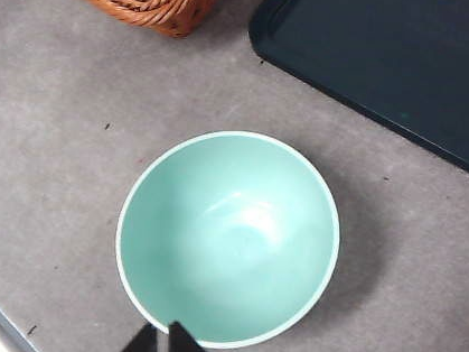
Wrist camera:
<question>Grasp planning: width of the teal bowl? Use centimeters. Round it.</question>
<answer>13 centimeters.</answer>
